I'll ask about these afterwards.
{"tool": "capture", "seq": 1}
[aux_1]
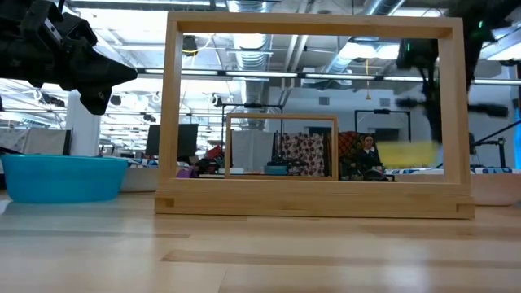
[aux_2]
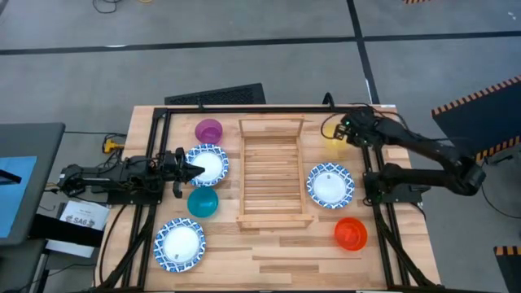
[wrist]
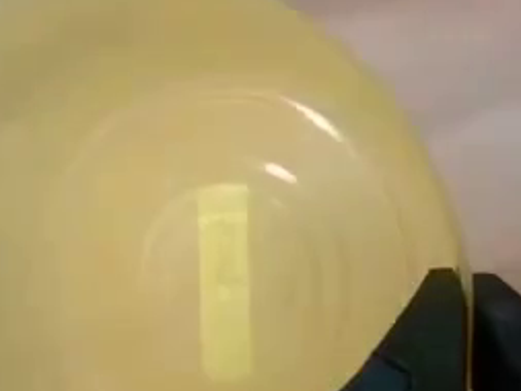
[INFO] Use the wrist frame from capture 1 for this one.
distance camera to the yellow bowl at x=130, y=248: 0.150m.
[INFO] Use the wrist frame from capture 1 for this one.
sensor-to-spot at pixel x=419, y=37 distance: 0.201m.
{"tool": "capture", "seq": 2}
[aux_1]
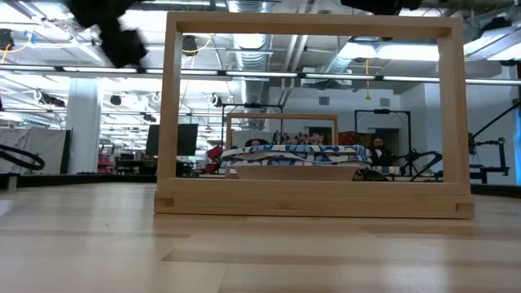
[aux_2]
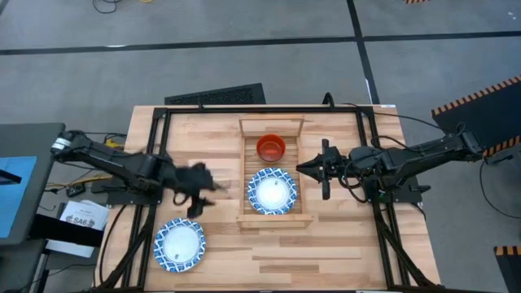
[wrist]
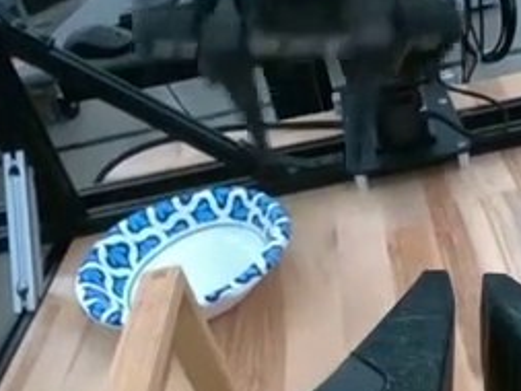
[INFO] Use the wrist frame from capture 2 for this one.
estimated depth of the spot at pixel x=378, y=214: 0.639m.
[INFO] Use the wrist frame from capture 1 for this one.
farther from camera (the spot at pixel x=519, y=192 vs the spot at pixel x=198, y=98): The spot at pixel x=519, y=192.
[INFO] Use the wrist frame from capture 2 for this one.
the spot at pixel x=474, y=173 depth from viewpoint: 0.654m.
